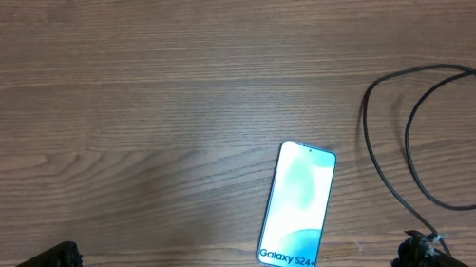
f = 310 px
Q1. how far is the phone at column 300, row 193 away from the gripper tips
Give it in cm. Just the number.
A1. 31.3

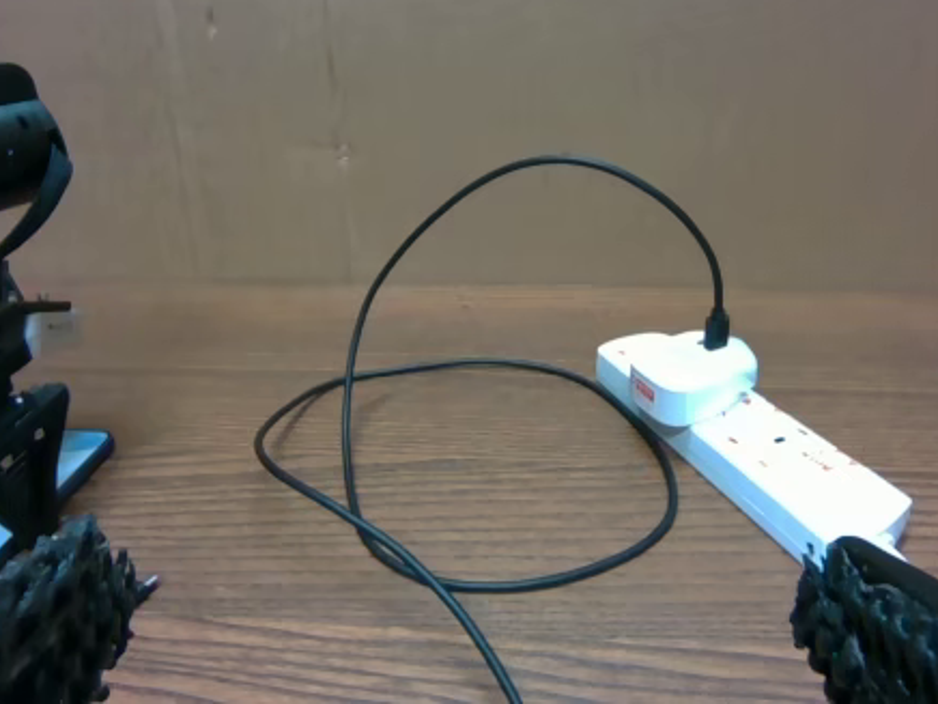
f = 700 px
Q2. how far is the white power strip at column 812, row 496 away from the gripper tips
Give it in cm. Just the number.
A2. 29.1

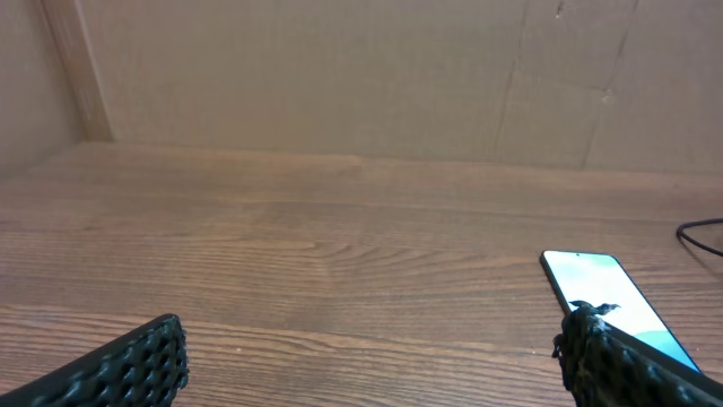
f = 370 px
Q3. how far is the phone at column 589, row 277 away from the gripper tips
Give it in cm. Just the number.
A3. 33.8

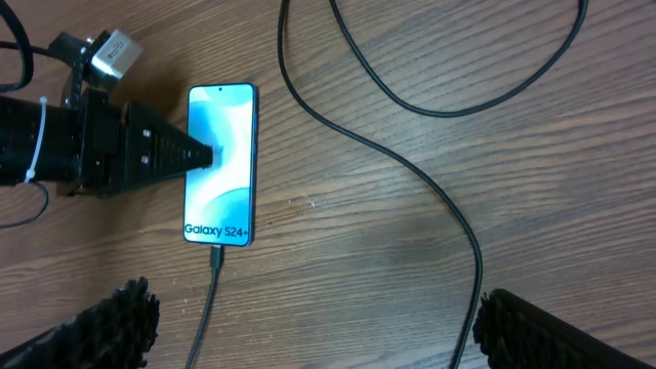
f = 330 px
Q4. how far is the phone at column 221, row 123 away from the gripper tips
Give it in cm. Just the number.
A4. 26.9

